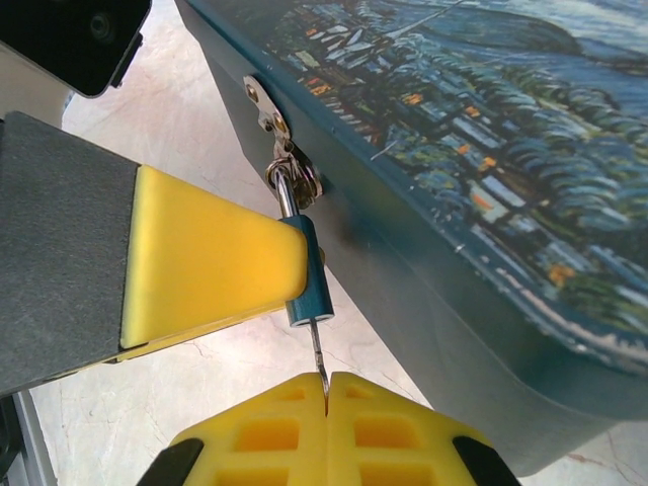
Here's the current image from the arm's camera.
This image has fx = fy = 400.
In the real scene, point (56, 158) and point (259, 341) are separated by 0.164 meters, point to point.
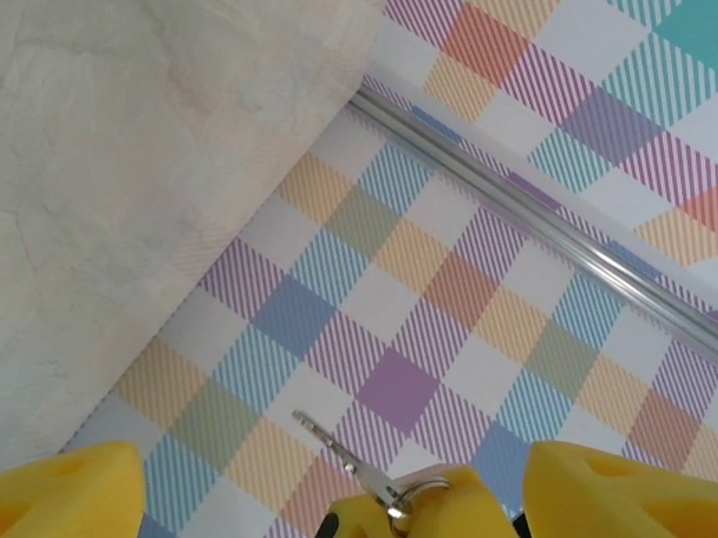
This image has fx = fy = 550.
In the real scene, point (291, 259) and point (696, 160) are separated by 0.513 meters, point to point.
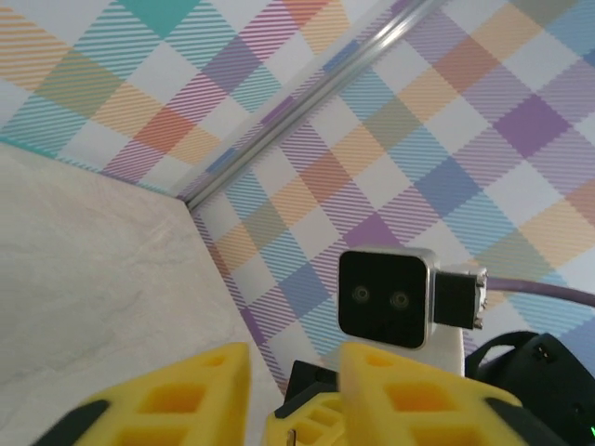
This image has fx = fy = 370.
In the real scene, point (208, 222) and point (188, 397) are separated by 0.862 meters, point to point.
